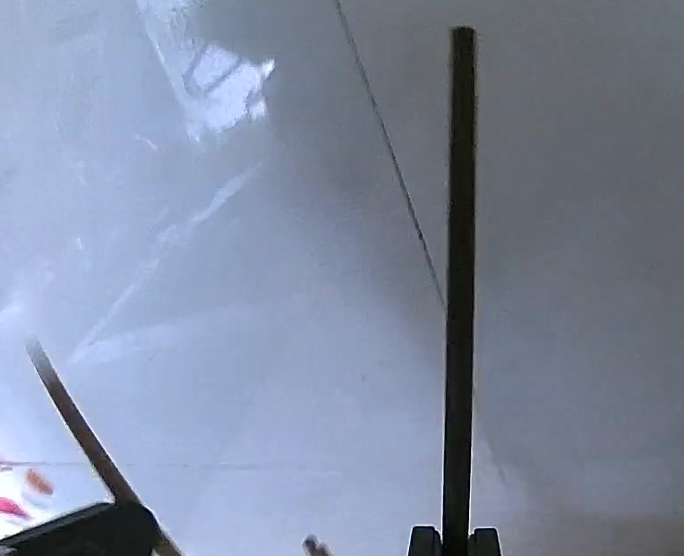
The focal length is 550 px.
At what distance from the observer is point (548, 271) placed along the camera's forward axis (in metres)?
0.191

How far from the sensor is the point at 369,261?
218 millimetres

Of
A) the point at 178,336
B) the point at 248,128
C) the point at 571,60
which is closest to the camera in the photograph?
the point at 571,60

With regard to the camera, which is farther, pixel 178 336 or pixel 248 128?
pixel 178 336

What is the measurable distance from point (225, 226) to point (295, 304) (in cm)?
4.6

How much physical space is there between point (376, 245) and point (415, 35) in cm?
8.1

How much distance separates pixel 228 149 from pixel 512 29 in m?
0.113

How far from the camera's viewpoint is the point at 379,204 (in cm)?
20.4

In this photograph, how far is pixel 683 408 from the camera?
0.193 metres

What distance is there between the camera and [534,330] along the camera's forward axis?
0.669 ft

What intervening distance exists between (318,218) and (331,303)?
39 millimetres

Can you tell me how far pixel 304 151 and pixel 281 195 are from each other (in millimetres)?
21

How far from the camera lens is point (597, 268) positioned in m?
0.183

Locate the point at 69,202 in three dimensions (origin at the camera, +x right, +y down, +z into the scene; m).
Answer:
(-0.136, -0.043, 0.251)

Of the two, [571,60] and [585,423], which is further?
[585,423]

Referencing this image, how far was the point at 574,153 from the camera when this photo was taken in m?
0.168

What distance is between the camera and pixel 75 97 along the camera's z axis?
0.220 meters

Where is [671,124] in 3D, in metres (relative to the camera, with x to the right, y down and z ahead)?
(0.101, -0.055, 0.151)

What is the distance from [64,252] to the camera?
26.9 centimetres

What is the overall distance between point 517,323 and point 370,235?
0.066 m

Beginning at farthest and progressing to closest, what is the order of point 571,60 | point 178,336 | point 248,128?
point 178,336 → point 248,128 → point 571,60

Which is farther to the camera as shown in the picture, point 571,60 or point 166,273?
point 166,273

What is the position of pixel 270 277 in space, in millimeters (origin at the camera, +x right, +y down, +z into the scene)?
(-31, -1, 237)
